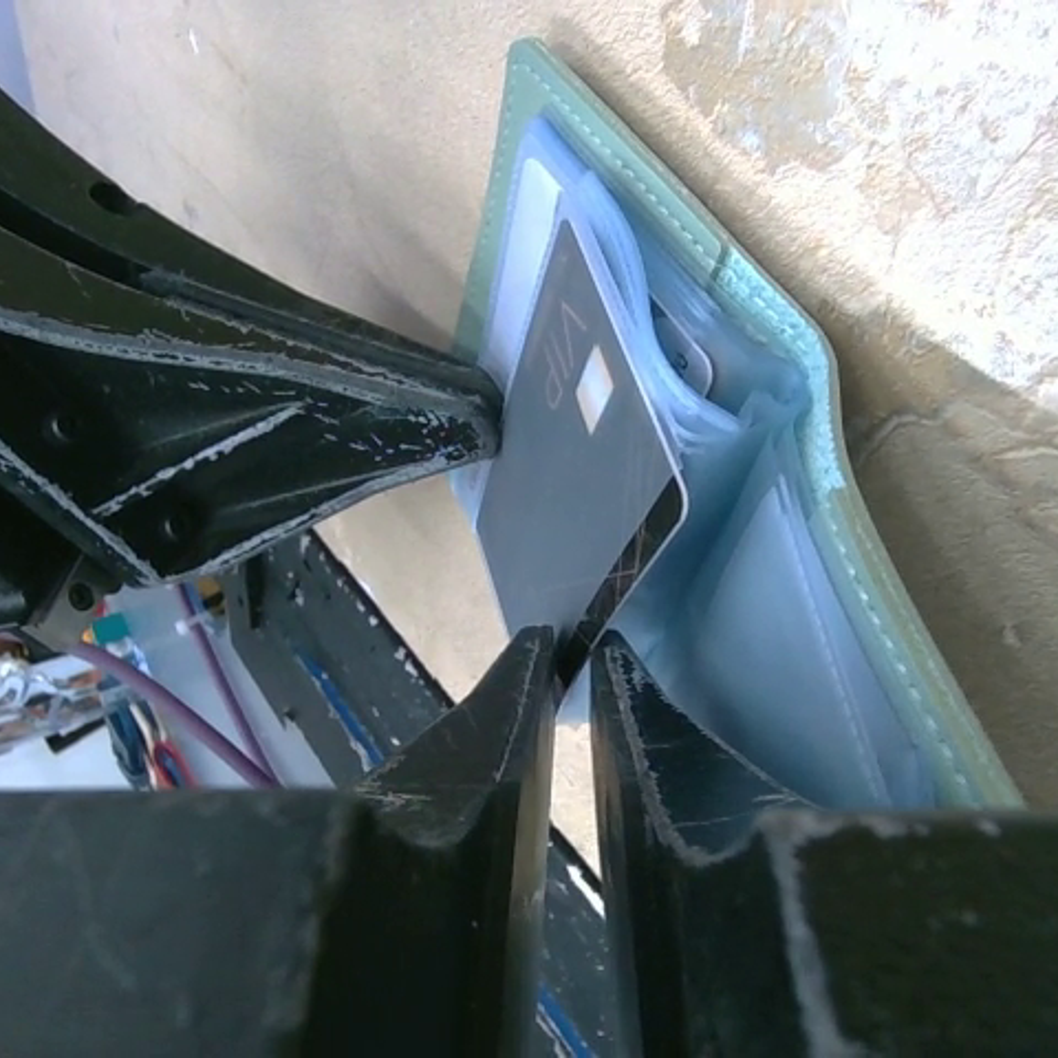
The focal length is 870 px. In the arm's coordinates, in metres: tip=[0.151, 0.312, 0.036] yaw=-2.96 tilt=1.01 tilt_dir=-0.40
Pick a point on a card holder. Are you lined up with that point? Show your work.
Card holder: at (772, 618)
Where the gripper would land if lowered straight down: (569, 646)
Offset right in the image ≈ 0.036 m
Offset up in the image ≈ 0.018 m
Image right, in the arm's axes = (cos(yaw), sin(yaw)) = (cos(-2.96), sin(-2.96)) = (-0.984, -0.181)
Image up, in the arm's axes = (-sin(yaw), cos(yaw)) = (0.181, -0.984)
Move = offset right × image right + offset up × image up = 0.036 × (-0.984, -0.181) + 0.018 × (0.181, -0.984) = (-0.032, -0.024) m
Target = tip + move = (0.151, 0.312) + (-0.032, -0.024) = (0.119, 0.288) m
Distance to move = √((-0.032)² + (-0.024)²) = 0.040 m
Lined up (within 0.02 m)? 0.040 ≥ 0.02, so no
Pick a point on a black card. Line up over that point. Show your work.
Black card: at (583, 501)
Where the gripper would land if lowered straight down: (569, 646)
Offset right in the image ≈ 0.003 m
Offset up in the image ≈ 0.027 m
Image right, in the arm's axes = (cos(yaw), sin(yaw)) = (cos(-2.96), sin(-2.96)) = (-0.984, -0.181)
Image up, in the arm's axes = (-sin(yaw), cos(yaw)) = (0.181, -0.984)
Move = offset right × image right + offset up × image up = 0.003 × (-0.984, -0.181) + 0.027 × (0.181, -0.984) = (0.002, -0.027) m
Target = tip + move = (0.151, 0.312) + (0.002, -0.027) = (0.153, 0.285) m
Distance to move = √(0.002² + (-0.027)²) = 0.027 m
Already lined up (within 0.02 m)? 0.027 ≥ 0.02, so no
